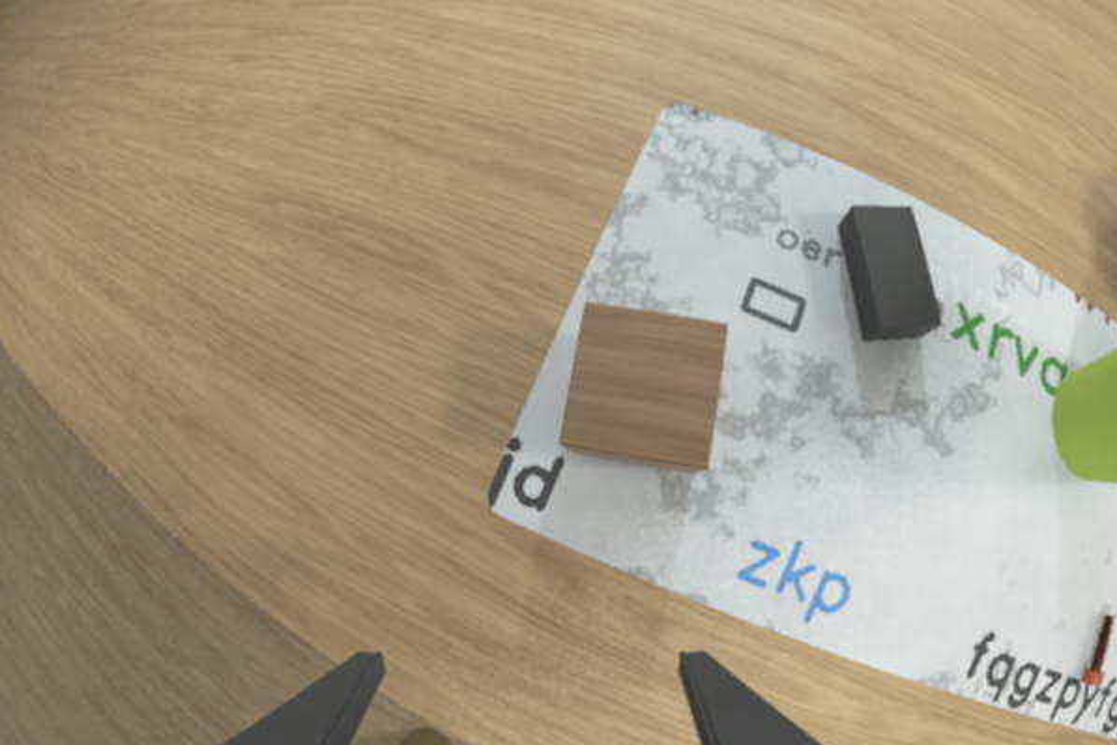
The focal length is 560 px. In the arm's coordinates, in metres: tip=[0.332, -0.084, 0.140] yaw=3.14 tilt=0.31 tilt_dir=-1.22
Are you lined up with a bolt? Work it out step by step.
Bolt: at (1099, 654)
Spot straight below the gripper: (582, 582)
Offset right in the image ≈ 0.246 m
Offset up in the image ≈ -0.062 m
Image right, in the arm's axes = (cos(yaw), sin(yaw)) = (cos(3.14), sin(3.14)) = (-1.000, 0.002)
Image up, in the arm's axes = (-sin(yaw), cos(yaw)) = (-0.002, -1.000)
Move = offset right * image right + offset up * image up = 0.246 * (-1.000, 0.002) + (-0.062) * (-0.002, -1.000) = (-0.246, 0.062) m
Target = tip + move = (0.332, -0.084) + (-0.246, 0.062) = (0.086, -0.022) m
Distance to move = sqrt((-0.246)^2 + 0.062^2) = 0.254 m
Lined up (within 0.02 m)? 0.254 >= 0.02, so no
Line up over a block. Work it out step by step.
Block: at (644, 388)
Spot straight below the gripper: (582, 582)
Offset right in the image ≈ 0.025 m
Offset up in the image ≈ 0.065 m
Image right, in the arm's axes = (cos(yaw), sin(yaw)) = (cos(3.14), sin(3.14)) = (-1.000, 0.002)
Image up, in the arm's axes = (-sin(yaw), cos(yaw)) = (-0.002, -1.000)
Move = offset right * image right + offset up * image up = 0.025 * (-1.000, 0.002) + 0.065 * (-0.002, -1.000) = (-0.025, -0.065) m
Target = tip + move = (0.332, -0.084) + (-0.025, -0.065) = (0.307, -0.149) m
Distance to move = sqrt((-0.025)^2 + (-0.065)^2) = 0.070 m
Lined up before the move (within 0.02 m)? 0.070 >= 0.02, so no
